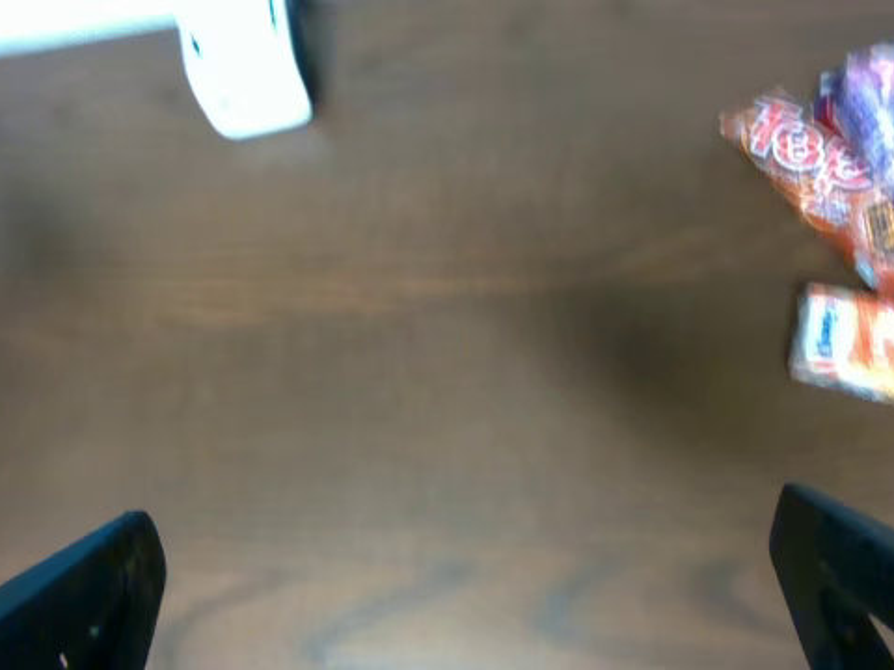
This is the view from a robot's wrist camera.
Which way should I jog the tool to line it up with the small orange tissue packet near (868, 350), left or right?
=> Should be right.
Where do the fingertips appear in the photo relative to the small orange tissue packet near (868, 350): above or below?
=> The fingertips appear below the small orange tissue packet near (868, 350) in the photo.
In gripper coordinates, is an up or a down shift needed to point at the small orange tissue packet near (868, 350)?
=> Go down.
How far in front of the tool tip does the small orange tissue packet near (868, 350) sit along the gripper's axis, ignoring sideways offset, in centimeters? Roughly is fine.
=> Approx. 24 cm.
